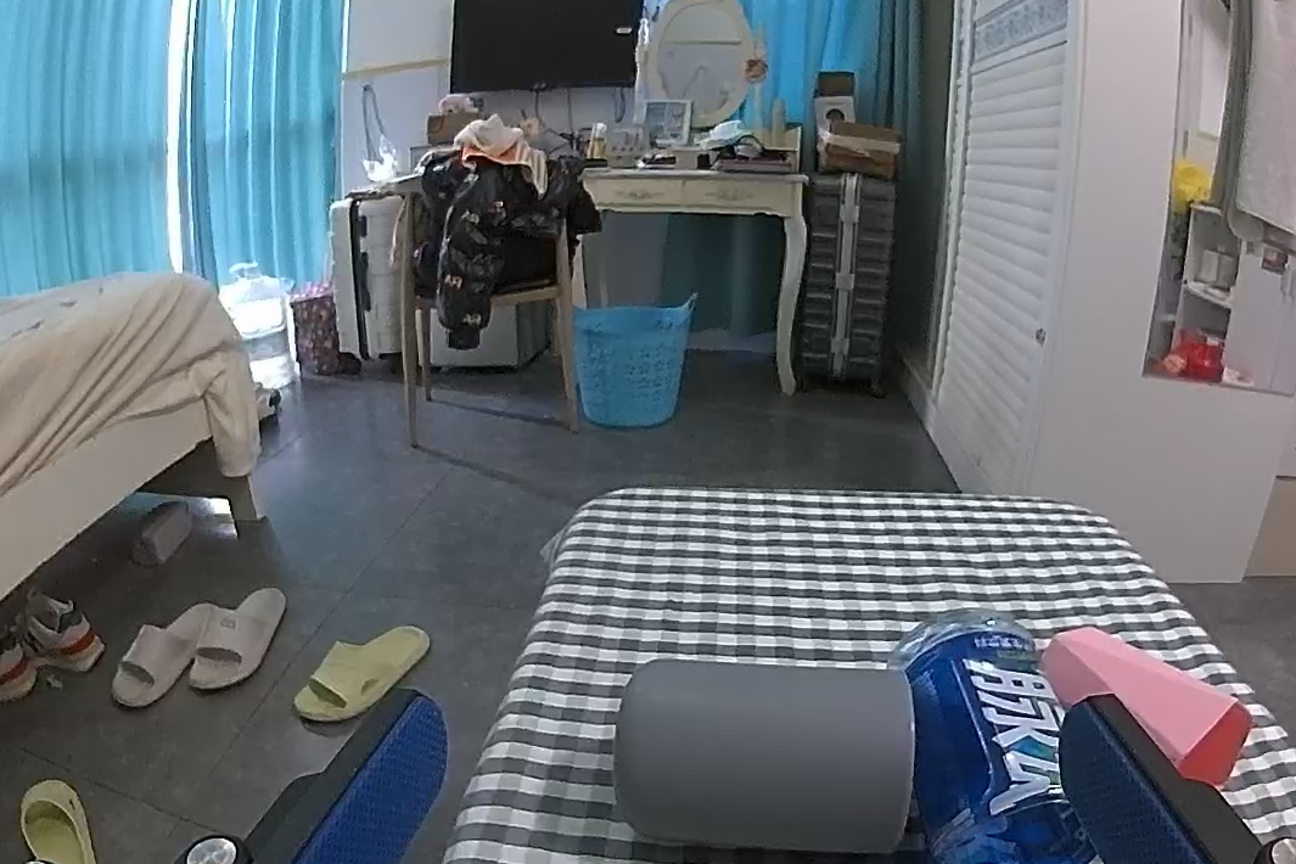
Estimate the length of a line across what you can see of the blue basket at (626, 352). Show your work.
Real span ≈ 29.4 cm
Edges: (577, 369), (683, 360)
Span in pixels = √((683 - 577)² + (369 - 360)²) = 106 px
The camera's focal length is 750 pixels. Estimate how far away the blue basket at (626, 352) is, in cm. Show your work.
Depth = focal length × real span / span in pixels = 750 × 29.4 / 106 = 208.0 cm
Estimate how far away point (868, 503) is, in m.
0.543
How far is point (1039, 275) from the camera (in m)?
1.277
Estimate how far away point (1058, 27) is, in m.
1.128
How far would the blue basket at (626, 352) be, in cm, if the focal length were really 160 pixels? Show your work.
Depth = focal length × real span / span in pixels = 160 × 29.4 / 106 = 44.4 cm
